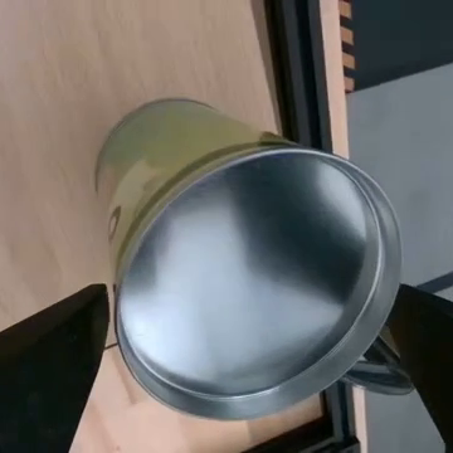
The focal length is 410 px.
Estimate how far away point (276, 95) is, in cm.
20.8
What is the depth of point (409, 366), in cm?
9.8
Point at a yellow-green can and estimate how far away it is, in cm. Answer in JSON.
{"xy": [244, 271], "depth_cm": 12.8}
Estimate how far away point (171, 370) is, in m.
0.12
